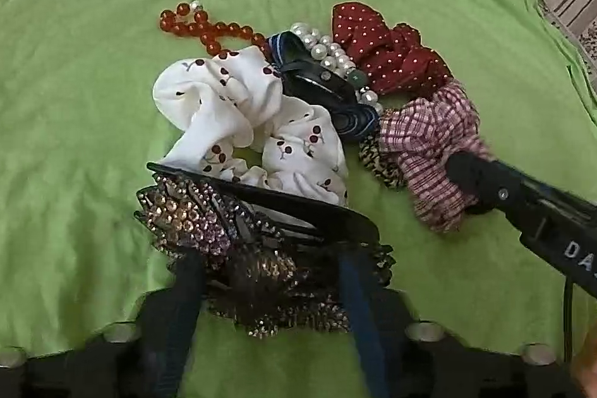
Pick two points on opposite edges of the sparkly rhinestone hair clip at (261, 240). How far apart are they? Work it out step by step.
Physical span: about 4.4 cm
Endpoints: (243, 326), (273, 191)
Span in the image = sqrt((273 - 243)^2 + (326 - 191)^2) = 138 px
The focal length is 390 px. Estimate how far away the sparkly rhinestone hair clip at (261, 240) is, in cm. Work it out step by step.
Depth = focal length * physical span / span in the image = 390 * 4.4 / 138 = 12.4 cm
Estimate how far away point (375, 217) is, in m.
0.187
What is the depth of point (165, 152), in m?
0.159
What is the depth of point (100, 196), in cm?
13.6
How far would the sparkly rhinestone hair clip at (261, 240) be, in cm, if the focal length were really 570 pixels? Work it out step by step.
Depth = focal length * physical span / span in the image = 570 * 4.4 / 138 = 18.2 cm
